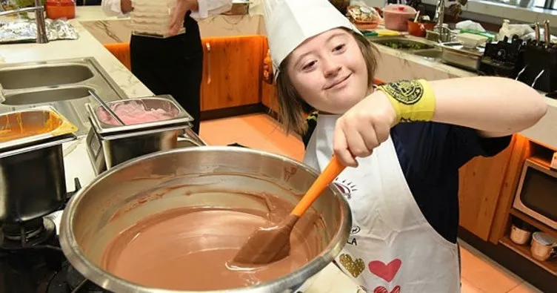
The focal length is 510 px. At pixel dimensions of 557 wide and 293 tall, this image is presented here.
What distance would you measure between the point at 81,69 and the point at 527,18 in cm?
299

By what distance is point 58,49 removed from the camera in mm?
2229

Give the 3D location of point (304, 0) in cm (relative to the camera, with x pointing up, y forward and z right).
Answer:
(32, 113, 6)

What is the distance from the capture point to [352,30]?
1122mm

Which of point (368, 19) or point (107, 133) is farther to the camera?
point (368, 19)

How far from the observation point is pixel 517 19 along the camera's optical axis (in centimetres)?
362

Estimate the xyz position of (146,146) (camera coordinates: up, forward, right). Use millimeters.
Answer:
(0, 1016, -261)

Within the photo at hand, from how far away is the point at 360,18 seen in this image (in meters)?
3.21

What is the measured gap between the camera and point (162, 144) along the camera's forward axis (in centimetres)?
103

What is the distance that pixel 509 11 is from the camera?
12.0 ft

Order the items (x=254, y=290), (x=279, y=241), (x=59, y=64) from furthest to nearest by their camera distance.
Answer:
(x=59, y=64) → (x=279, y=241) → (x=254, y=290)

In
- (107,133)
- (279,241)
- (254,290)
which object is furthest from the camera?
(107,133)

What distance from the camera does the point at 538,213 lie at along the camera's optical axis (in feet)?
6.91

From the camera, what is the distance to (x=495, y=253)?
2.34 meters

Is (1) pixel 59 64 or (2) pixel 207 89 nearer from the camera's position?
(1) pixel 59 64

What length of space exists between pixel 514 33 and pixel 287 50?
1.83 m

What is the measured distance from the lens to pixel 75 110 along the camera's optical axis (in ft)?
5.04

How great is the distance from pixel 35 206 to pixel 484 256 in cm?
209

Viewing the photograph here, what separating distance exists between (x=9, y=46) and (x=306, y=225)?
1.95 m

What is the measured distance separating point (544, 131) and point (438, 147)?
1158mm

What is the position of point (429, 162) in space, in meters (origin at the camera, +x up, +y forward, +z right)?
(-0.03, 1.05, 0.31)

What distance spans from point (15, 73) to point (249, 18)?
1.99 metres

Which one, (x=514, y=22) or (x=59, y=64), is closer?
(x=59, y=64)
